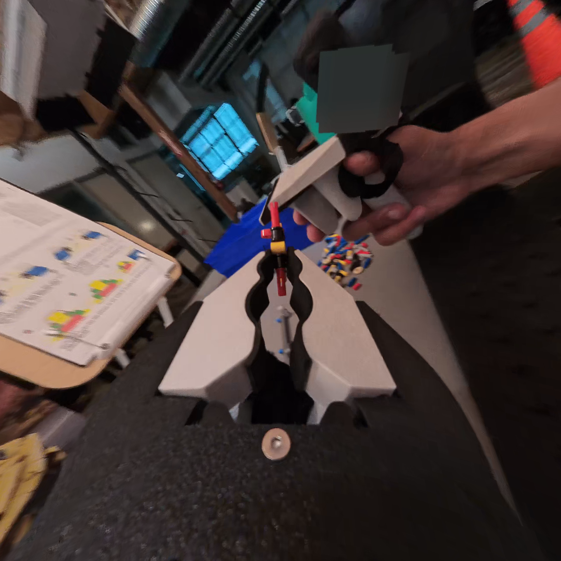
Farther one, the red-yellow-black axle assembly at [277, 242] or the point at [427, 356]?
The point at [427, 356], it's more distant.

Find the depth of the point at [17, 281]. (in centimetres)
The camera is 41.3 cm from the point at [17, 281].

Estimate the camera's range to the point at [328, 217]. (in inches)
Somewhere near 8.2 in.

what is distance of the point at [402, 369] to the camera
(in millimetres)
I'd say 70 mm.

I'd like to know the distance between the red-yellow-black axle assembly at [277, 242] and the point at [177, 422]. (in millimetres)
It's about 96 mm.

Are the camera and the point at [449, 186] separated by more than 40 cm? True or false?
false

